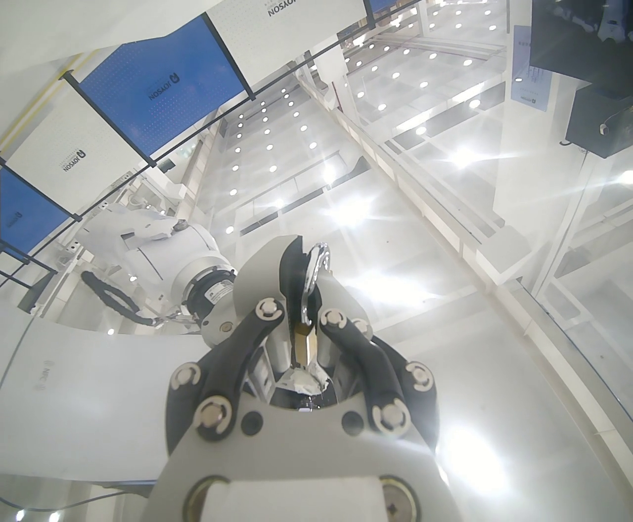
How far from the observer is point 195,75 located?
236.7 centimetres

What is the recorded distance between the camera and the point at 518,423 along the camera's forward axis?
3.719 meters

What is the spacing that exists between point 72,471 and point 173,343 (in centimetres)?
22.9

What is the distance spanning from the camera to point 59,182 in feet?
9.331

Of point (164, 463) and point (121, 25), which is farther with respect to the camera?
point (164, 463)

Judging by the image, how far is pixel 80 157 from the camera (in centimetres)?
269.9

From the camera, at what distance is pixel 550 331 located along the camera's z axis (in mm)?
3929

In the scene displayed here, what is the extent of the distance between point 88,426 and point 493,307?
6.411 m

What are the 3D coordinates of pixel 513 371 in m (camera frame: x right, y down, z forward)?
(3.861, 2.074, 4.184)

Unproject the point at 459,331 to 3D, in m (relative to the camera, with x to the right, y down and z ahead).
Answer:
(3.192, 1.491, 4.852)

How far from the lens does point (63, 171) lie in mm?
2767

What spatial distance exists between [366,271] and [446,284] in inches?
73.66

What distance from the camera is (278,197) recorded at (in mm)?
7994

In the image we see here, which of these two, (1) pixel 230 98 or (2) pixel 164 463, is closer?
(2) pixel 164 463

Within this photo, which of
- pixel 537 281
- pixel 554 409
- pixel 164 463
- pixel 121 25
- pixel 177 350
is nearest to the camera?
pixel 121 25

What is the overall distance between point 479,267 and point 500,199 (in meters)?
1.598

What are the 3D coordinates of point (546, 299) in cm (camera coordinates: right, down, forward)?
(491.1, 79.1, 455.4)

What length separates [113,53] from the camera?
2090mm

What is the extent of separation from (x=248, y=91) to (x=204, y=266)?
9.874ft

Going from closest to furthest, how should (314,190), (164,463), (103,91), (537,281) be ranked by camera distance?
(164,463), (103,91), (537,281), (314,190)

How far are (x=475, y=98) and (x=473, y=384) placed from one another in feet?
20.177

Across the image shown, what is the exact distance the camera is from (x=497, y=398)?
4.009 metres

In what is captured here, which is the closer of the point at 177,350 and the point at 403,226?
the point at 177,350
